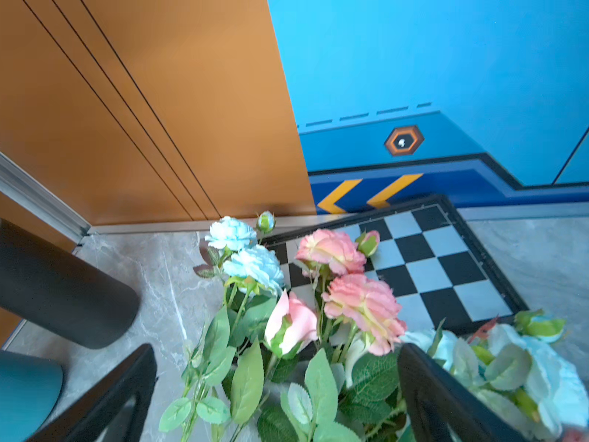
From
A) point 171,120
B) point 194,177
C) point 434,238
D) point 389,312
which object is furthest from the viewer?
point 194,177

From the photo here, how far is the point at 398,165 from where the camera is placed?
366 millimetres

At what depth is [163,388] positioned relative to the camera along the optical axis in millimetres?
322

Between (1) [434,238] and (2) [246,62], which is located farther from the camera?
(1) [434,238]

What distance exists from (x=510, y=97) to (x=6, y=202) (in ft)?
2.86

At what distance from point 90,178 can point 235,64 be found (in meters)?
0.40

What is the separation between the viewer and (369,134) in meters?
0.34

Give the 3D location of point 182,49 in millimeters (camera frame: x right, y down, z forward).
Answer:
(-132, -188, 278)

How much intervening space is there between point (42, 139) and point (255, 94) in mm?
414

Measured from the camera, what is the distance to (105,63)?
298mm

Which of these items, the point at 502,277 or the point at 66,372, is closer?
the point at 502,277

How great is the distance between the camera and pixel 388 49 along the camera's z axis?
0.859ft

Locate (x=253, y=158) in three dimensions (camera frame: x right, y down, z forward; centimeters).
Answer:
(-6.6, -9.3, 38.6)

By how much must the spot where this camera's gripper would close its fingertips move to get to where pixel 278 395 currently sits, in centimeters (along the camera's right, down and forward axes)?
(-1.3, 14.0, 19.4)

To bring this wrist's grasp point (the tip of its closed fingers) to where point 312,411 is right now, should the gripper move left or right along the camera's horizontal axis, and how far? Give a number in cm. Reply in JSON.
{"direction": "right", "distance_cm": 2.1}

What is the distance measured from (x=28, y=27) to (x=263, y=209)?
1.274ft

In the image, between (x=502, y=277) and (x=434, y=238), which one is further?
(x=434, y=238)

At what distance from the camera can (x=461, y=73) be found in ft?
0.89

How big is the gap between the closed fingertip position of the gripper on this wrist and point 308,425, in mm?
165

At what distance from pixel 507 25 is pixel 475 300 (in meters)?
0.25

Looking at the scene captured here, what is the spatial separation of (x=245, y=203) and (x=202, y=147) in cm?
12.8

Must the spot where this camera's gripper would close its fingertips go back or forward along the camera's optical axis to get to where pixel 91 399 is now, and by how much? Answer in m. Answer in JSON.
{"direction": "back", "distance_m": 0.031}

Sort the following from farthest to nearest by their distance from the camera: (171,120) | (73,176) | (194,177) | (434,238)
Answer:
(73,176) → (194,177) → (171,120) → (434,238)

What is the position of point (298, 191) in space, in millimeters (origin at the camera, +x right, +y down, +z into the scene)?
(5, -48, 428)

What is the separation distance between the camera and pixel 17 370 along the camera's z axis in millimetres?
301

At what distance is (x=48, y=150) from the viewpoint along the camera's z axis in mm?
427

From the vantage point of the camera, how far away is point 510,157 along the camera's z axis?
0.34m
